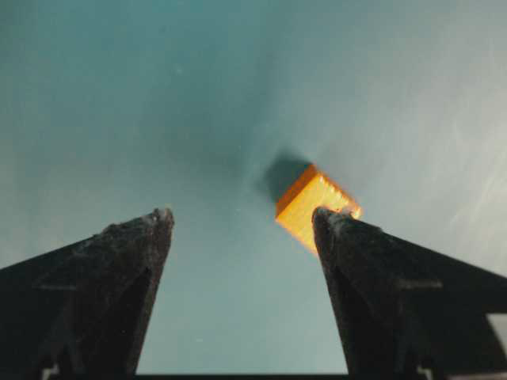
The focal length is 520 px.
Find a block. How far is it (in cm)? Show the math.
Position in the image: (309, 200)
Edge pixels: (293, 236), (338, 186)
Size in the image = √((338 − 293)² + (236 − 186)²) = 67 px
Physical size ≈ 2.9 cm
Depth = focal length × physical size / size in the image = 520 × 2.9 / 67 = 22.5 cm
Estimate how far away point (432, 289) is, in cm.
8.8
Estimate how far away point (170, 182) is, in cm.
23.6
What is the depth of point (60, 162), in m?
0.234
